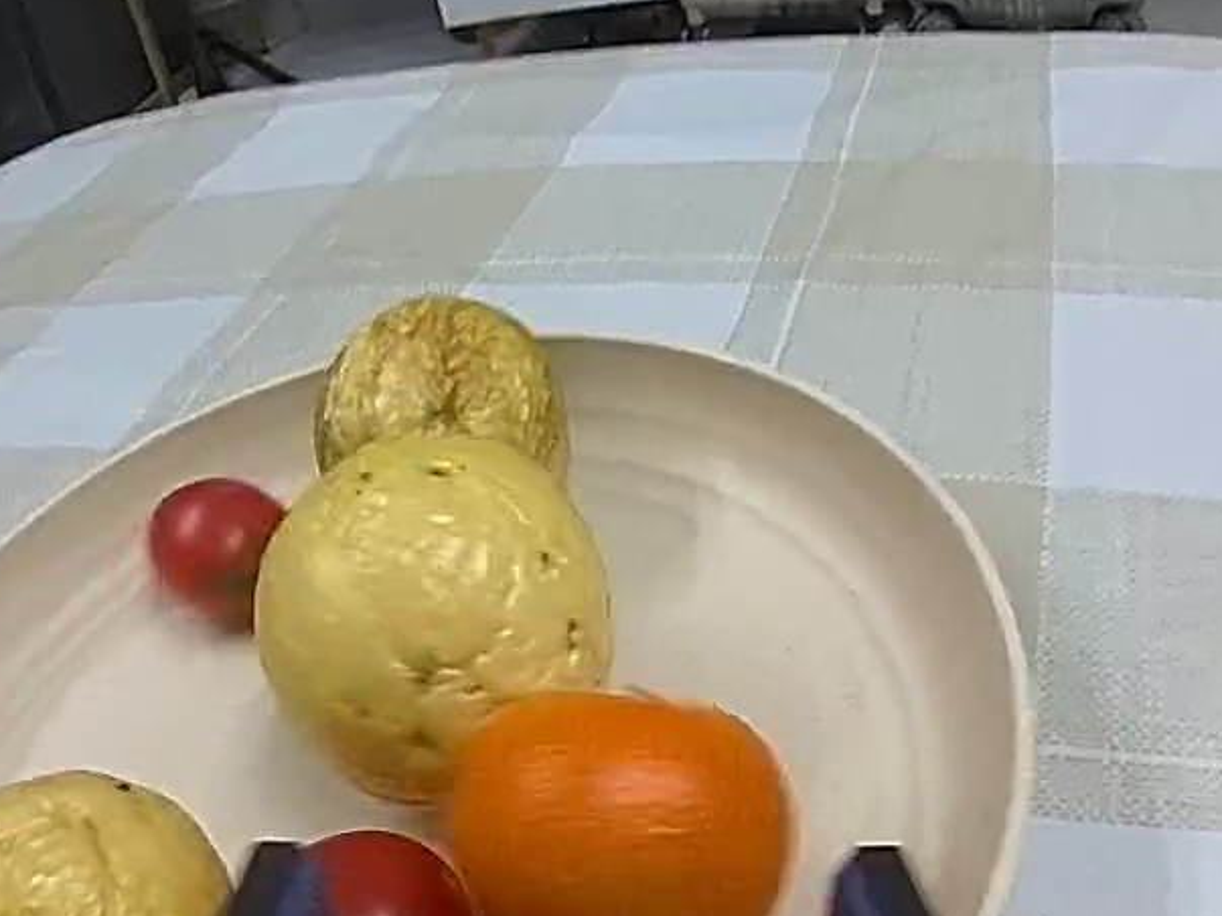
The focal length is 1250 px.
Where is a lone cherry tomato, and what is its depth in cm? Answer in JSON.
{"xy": [217, 550], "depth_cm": 23.3}
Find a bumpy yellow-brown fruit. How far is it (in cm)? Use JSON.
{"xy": [442, 386], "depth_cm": 22.0}
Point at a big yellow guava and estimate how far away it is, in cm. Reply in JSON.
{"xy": [430, 637], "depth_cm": 17.3}
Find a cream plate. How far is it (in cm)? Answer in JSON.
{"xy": [842, 511], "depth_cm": 21.9}
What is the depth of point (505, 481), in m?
0.187
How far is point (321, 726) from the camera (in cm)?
18.0
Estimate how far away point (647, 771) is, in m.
0.152
